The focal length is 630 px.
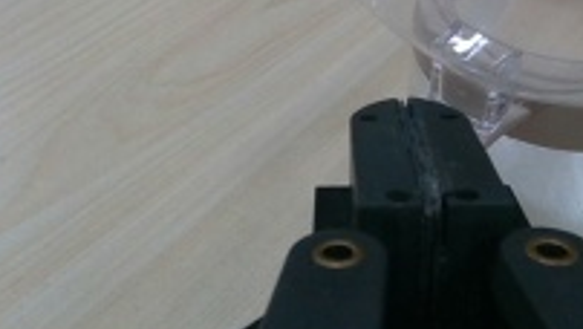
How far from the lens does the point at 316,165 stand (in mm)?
248

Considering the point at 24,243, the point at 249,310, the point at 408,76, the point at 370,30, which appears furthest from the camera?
the point at 370,30

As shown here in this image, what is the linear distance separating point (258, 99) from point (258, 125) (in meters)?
0.015

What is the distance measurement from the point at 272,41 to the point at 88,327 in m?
0.149

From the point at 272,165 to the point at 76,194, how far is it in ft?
0.242

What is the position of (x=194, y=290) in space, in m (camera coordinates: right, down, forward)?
(-0.031, 0.041, 0.218)

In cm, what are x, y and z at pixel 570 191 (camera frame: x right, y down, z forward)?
(7.7, 0.8, 16.7)

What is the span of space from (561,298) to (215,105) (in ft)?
0.721

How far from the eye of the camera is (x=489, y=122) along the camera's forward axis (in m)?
0.138

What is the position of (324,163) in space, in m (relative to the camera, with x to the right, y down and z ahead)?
(0.014, -0.001, 0.248)

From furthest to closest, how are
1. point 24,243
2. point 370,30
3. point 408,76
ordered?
point 370,30, point 408,76, point 24,243

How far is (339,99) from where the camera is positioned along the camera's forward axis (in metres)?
0.270

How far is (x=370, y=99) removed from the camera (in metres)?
0.269

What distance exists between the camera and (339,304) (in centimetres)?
6.6

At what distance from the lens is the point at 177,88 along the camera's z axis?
0.280 meters

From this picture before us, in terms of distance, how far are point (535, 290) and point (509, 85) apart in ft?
0.261

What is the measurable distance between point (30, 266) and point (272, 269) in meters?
0.083

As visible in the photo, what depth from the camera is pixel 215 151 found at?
0.838 feet

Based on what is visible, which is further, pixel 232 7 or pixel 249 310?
pixel 232 7

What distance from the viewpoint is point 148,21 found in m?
0.311

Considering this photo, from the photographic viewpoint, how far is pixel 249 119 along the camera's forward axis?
0.266 m

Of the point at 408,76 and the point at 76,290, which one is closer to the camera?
the point at 76,290

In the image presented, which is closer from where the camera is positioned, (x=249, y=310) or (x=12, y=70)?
(x=249, y=310)
